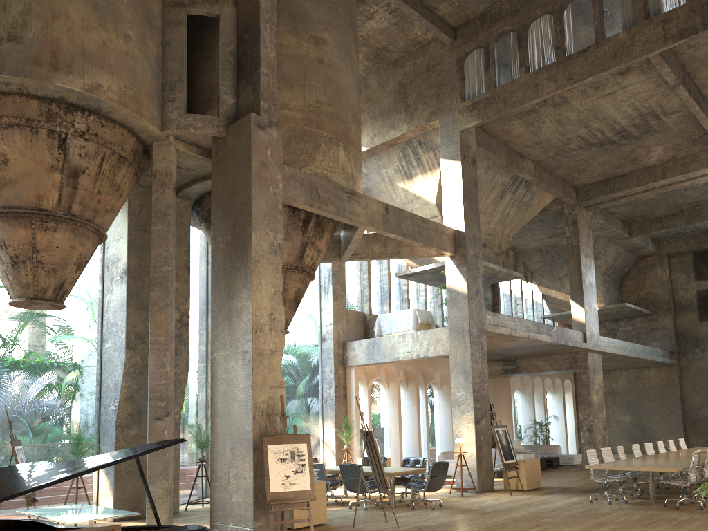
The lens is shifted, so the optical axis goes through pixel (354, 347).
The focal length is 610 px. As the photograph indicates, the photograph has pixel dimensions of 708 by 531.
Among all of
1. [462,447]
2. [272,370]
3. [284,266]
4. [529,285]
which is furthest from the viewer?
[529,285]

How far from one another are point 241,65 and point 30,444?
34771 millimetres

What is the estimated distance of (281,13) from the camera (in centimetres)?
1188

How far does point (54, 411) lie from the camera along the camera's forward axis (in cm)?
4003

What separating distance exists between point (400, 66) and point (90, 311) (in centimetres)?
3704

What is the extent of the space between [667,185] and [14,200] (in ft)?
60.1

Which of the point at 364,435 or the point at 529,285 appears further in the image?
the point at 529,285

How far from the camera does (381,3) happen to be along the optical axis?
1446cm

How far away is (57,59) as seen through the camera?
8309 millimetres

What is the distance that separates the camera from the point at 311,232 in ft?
41.1

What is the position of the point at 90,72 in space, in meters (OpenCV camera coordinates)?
(-3.71, -3.87, 8.55)

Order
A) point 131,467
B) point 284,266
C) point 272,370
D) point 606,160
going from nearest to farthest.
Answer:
1. point 272,370
2. point 131,467
3. point 284,266
4. point 606,160

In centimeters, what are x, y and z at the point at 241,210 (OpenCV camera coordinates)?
(-173, -212, 938)

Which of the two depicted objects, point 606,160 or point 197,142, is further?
point 606,160

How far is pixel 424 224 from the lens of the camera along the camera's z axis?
14.0 m

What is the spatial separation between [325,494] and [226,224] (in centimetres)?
472

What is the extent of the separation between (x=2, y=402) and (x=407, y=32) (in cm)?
3451

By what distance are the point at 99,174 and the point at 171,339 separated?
276 cm

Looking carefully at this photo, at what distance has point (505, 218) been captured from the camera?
64.7 feet

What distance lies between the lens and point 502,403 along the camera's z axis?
952 inches

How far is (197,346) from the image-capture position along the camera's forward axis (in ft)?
161

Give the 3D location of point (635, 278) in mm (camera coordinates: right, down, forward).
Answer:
(12894, -3143, 27807)

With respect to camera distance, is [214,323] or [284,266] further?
[284,266]
